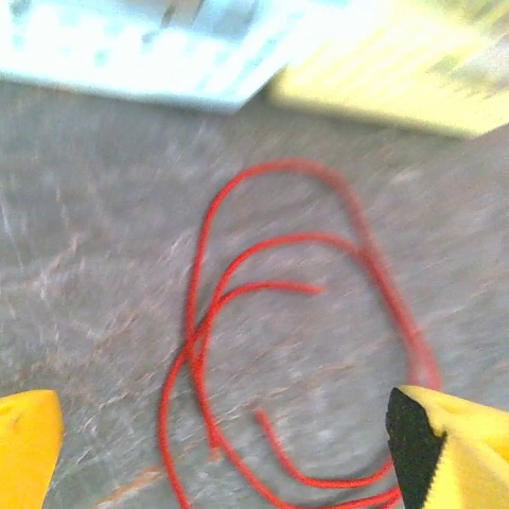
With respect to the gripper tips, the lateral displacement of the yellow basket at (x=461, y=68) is 4.4 inches to the right.
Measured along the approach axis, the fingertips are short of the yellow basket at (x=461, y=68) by 5.7 inches.
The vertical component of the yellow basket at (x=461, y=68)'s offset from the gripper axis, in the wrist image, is 2.6 inches up.
